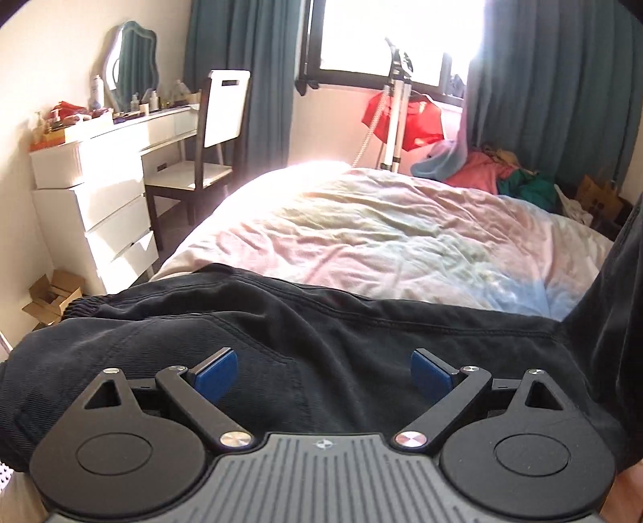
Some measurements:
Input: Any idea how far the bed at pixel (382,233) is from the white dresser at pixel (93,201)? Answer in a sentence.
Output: Measured in 3D, the distance from the bed at pixel (382,233) to the white dresser at pixel (93,201) is 1.030 meters.
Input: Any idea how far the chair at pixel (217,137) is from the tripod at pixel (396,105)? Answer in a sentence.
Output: Measured in 3D, the distance from the chair at pixel (217,137) to the tripod at pixel (396,105) is 0.837 meters.
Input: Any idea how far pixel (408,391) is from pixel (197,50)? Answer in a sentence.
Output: Measured in 3D, the distance from pixel (408,391) to pixel (197,50) is 2.254 meters.
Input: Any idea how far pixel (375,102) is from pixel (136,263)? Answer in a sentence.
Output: Measured in 3D, the distance from pixel (375,102) to pixel (136,263) is 1.397 meters.
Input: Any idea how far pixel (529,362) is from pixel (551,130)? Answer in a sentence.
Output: Measured in 3D, the distance from pixel (529,362) to pixel (551,130) is 1.783 meters.
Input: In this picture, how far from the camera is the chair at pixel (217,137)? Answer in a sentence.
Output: In this image, the depth of the chair at pixel (217,137) is roughly 1.245 meters.
